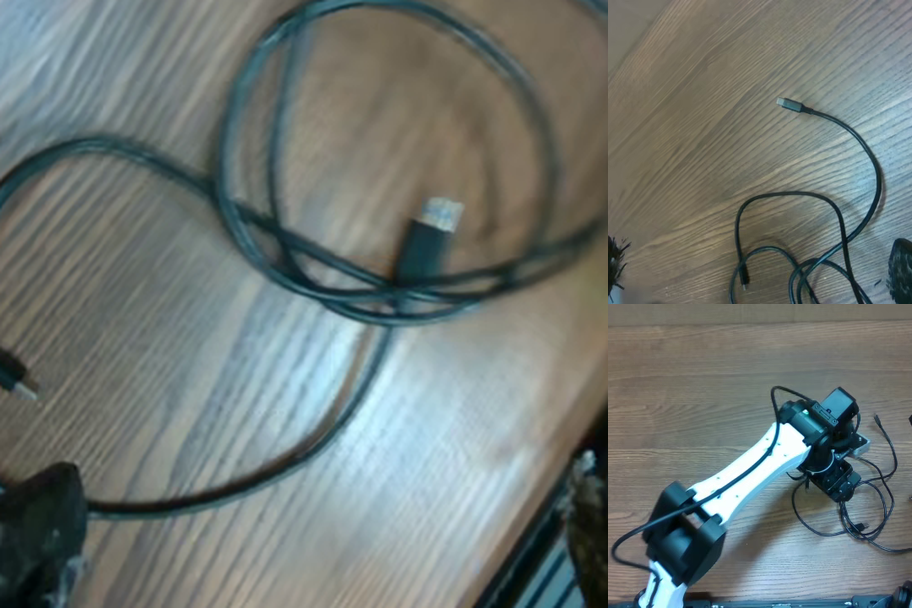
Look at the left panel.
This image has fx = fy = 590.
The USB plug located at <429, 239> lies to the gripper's right.
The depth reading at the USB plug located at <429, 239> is 24.0 centimetres.
